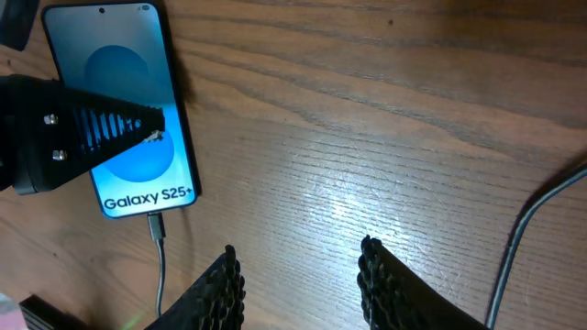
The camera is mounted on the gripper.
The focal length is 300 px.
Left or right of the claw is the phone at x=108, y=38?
The phone at x=108, y=38? left.

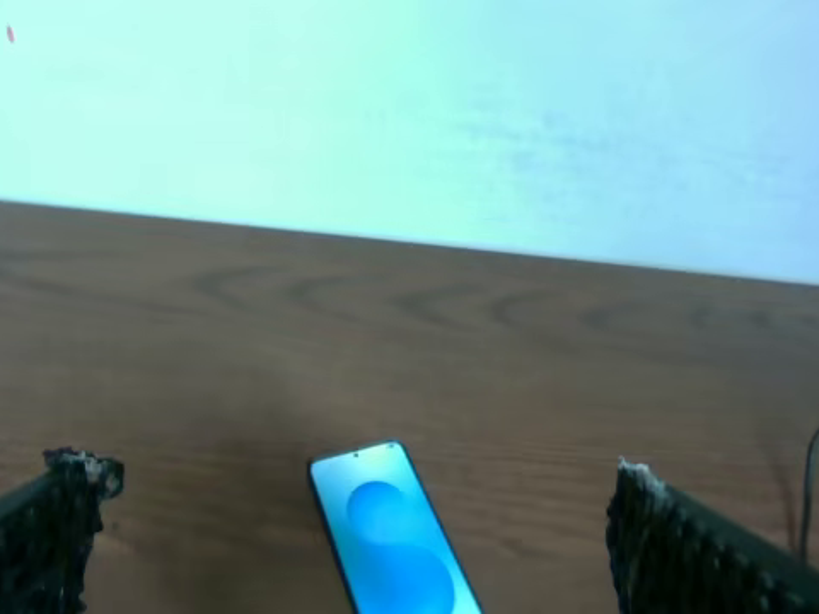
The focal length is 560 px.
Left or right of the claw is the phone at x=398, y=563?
The phone at x=398, y=563? right.

